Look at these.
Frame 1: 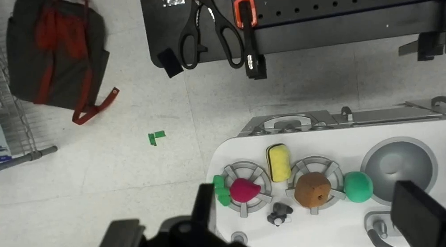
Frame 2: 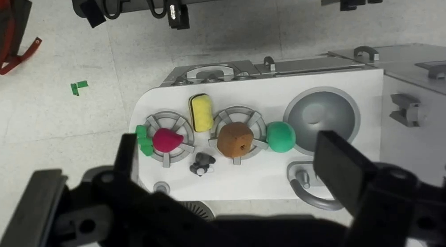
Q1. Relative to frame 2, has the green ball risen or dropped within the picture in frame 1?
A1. Dropped

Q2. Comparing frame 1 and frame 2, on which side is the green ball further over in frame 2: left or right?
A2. Left

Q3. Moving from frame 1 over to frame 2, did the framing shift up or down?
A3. Down

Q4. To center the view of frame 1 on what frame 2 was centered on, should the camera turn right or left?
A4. Right

